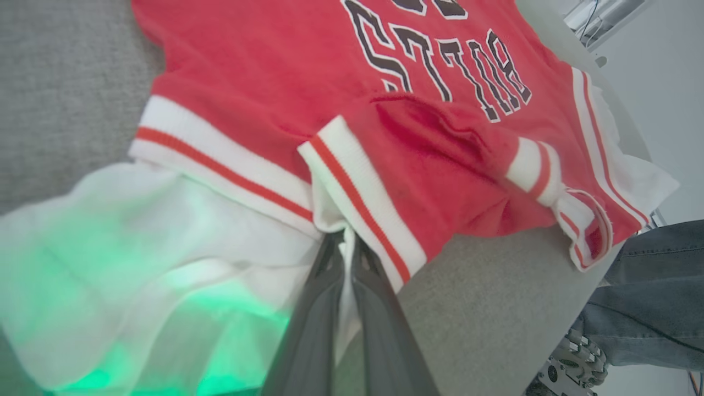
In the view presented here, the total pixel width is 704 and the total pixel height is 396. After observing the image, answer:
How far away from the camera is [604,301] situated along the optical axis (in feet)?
1.748

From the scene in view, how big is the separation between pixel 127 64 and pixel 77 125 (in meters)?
0.026

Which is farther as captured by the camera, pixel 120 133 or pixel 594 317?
pixel 594 317

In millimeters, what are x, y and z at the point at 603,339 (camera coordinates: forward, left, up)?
(512, -508, -299)

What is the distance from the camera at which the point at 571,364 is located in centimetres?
45.7

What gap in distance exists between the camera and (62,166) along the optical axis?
0.238ft

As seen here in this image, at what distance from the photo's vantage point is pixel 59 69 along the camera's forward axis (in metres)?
0.079

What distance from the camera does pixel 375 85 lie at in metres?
0.132

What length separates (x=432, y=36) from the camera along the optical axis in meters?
0.173

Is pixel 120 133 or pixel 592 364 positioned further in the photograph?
pixel 592 364

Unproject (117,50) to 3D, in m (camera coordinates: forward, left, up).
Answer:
(0.088, 0.079, 0.047)

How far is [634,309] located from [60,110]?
2.605 feet

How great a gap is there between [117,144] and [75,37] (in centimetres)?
4.2

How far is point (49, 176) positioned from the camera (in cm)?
7.0

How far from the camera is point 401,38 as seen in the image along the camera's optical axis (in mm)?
157

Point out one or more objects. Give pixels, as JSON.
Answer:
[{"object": "shoulder", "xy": [440, 138]}, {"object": "garment", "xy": [264, 72]}]
